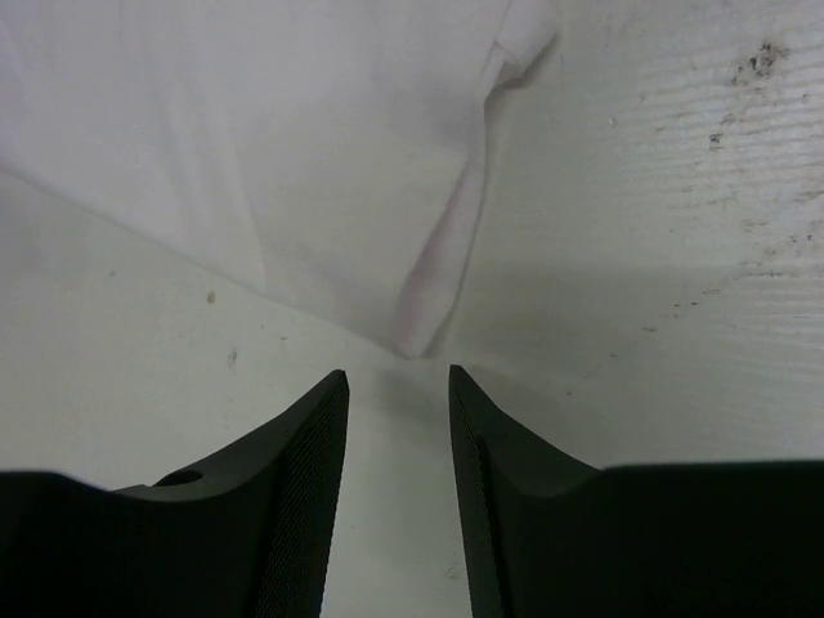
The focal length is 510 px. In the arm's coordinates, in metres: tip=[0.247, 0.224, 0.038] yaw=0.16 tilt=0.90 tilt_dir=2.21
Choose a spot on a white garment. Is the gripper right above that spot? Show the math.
White garment: at (292, 142)
Where the gripper would land: (431, 365)
Error right in the image ≈ -0.053 m
Error up in the image ≈ 0.077 m
Image right, in the arm's axes = (cos(yaw), sin(yaw)) = (cos(0.16), sin(0.16)) = (0.987, 0.159)
Image up, in the arm's axes = (-sin(yaw), cos(yaw)) = (-0.159, 0.987)
Move = error right × image right + error up × image up = -0.053 × (0.987, 0.159) + 0.077 × (-0.159, 0.987) = (-0.065, 0.068) m
New position = tip + move = (0.247, 0.224) + (-0.065, 0.068) = (0.182, 0.292) m
Length of the move = √((-0.065)² + 0.068²) = 0.094 m
Lined up (within 0.02 m)? 0.094 ≥ 0.02, so no
